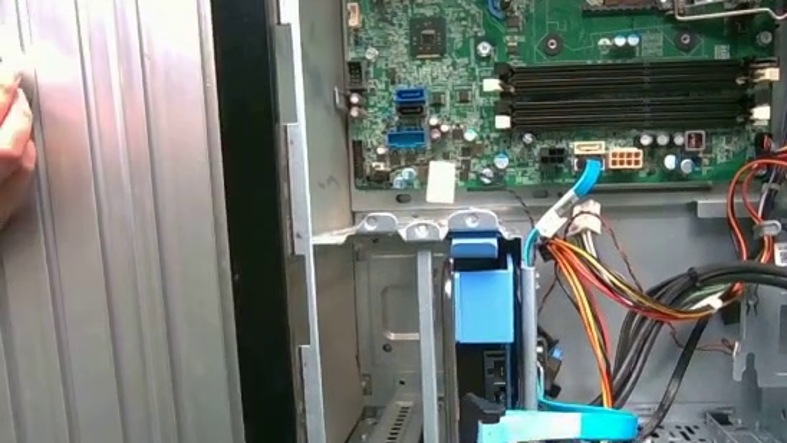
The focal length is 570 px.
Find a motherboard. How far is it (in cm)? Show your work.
Pixel: (522, 51)
Edge pixels: (348, 53), (771, 53)
Size in the image = 771 − 348 = 423 px
Real size ≈ 24.5 cm
Distance from the camera = focal length × real size ÷ size in the image = 570 × 24.5 ÷ 423 = 33.0 cm
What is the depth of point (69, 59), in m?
0.366
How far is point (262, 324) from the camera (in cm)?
19.5
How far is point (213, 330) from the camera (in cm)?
38.4
